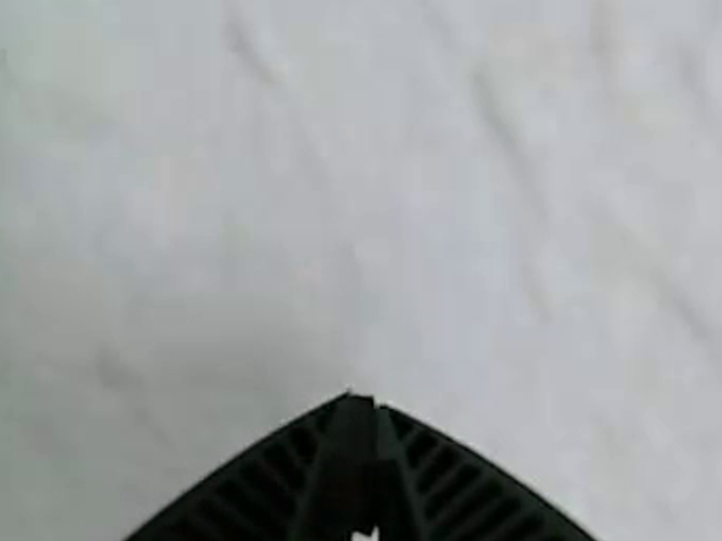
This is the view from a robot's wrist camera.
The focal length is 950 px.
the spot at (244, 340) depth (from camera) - 0.149 m
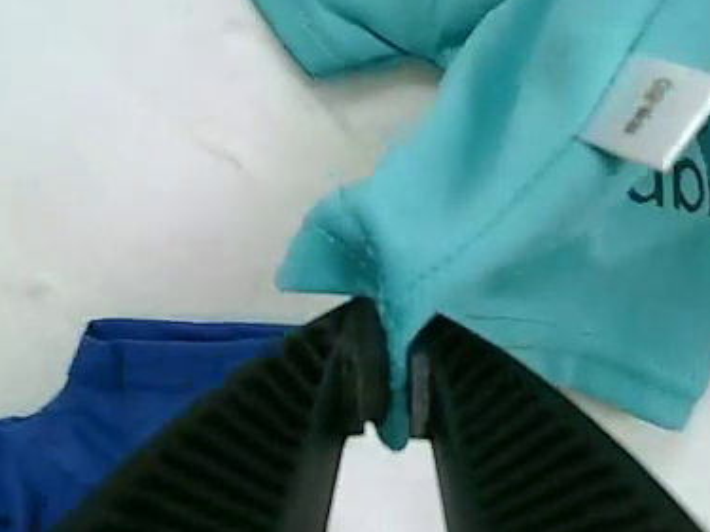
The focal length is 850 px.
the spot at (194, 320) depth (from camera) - 0.313 m
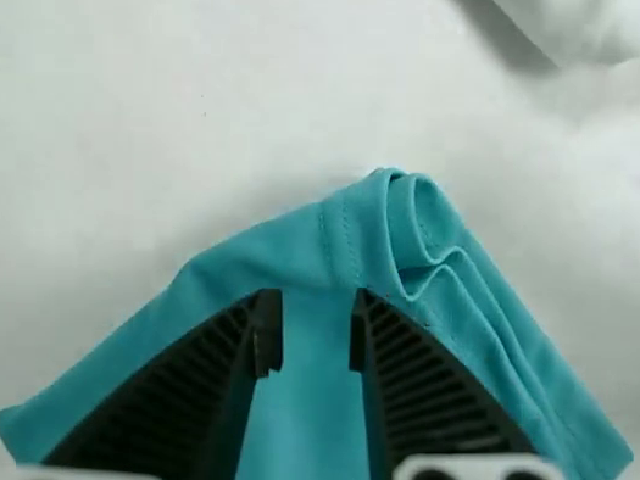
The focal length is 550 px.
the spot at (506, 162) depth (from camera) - 0.203 m
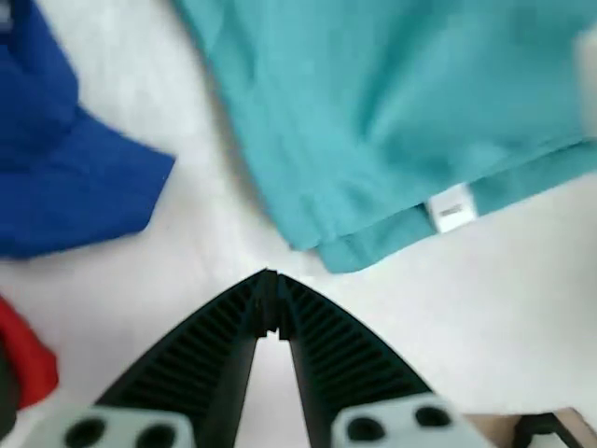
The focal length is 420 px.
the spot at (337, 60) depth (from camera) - 0.145 m
